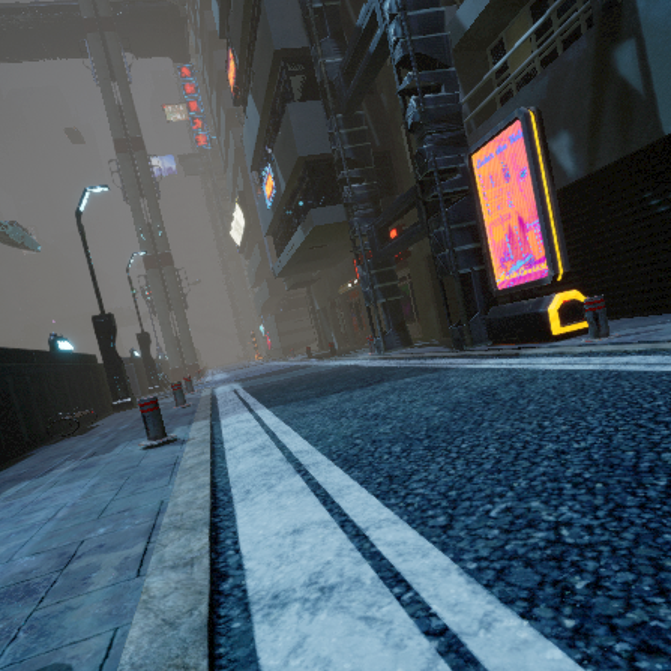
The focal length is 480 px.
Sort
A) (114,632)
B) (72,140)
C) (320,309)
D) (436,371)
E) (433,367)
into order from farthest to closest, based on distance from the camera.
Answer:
(72,140) > (320,309) > (433,367) > (436,371) > (114,632)

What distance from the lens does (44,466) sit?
20.7ft

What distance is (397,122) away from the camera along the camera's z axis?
1455 cm

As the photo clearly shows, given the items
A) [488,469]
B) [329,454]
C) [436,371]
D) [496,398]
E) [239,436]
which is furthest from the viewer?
[436,371]

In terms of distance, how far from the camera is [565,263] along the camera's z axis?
281 inches

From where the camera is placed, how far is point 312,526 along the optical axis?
2202 millimetres

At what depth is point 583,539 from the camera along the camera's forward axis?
1.57 m

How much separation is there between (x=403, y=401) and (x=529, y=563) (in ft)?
11.9

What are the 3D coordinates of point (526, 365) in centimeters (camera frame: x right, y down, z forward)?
(228, 38, 574)

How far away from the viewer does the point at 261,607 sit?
1.64m

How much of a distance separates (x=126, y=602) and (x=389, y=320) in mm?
12055

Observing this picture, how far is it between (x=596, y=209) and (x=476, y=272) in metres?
2.19

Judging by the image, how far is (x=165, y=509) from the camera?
9.88 feet

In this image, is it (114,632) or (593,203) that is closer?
(114,632)

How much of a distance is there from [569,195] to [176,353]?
33936 mm

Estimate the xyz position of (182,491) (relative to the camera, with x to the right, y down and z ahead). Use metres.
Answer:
(-1.07, 1.10, 3.29)

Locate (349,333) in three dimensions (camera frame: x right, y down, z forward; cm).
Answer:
(67, 1, 2373)

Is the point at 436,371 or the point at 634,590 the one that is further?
the point at 436,371

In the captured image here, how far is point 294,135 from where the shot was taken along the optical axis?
14212 millimetres

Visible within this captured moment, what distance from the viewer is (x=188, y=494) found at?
3.17 m

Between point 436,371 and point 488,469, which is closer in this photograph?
point 488,469

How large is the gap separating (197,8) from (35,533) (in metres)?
49.3

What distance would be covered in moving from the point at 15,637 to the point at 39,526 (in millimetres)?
1781
